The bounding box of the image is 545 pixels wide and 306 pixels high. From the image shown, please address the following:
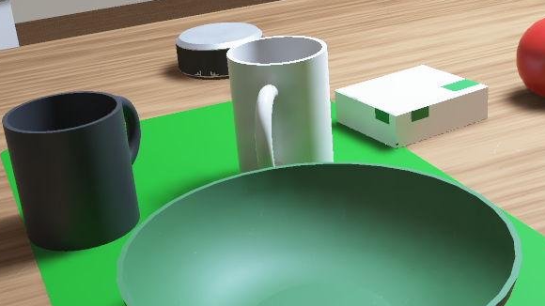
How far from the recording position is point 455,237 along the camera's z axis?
45.1cm

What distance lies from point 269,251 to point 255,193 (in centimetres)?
3.4

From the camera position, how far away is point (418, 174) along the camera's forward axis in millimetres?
474

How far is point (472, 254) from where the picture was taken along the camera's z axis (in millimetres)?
436

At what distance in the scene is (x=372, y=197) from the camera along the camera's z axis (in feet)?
1.606

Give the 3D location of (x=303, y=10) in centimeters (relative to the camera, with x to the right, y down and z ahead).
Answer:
(3.8, -17.0, 103.8)

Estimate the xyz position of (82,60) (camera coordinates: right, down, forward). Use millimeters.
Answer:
(-202, -98, 918)

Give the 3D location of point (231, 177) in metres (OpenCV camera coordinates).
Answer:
(-0.023, 0.014, 0.489)

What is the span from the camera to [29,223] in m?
0.536

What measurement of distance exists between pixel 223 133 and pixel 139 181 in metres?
0.098

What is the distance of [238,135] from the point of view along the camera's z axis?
57.4cm

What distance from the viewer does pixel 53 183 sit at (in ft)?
1.680

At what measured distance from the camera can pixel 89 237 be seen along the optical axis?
52.8cm

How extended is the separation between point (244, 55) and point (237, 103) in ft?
0.139

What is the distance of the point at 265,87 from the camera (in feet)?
1.741
